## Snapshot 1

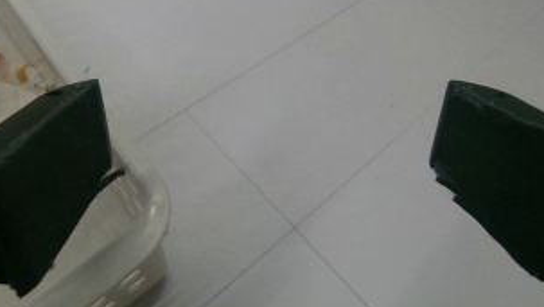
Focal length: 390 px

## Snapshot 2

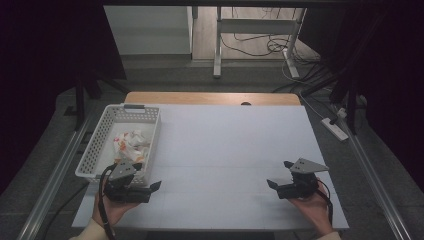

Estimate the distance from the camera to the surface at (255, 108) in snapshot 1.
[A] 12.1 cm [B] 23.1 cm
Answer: [B]
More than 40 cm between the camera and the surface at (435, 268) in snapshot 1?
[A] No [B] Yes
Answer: [A]
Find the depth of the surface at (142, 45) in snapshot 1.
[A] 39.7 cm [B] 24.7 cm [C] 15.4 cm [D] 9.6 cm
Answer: [B]
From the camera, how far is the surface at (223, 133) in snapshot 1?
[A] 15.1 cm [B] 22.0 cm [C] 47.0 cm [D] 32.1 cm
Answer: [B]
